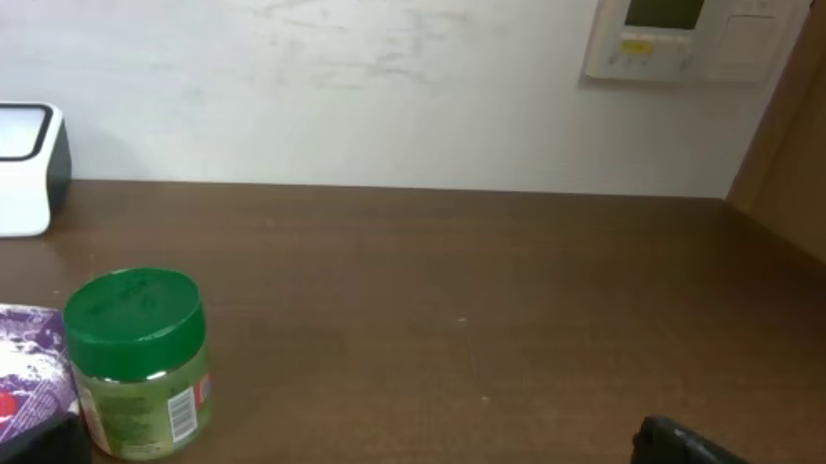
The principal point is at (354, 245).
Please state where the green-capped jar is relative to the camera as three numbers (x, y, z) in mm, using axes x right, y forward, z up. [-109, 264, -33]
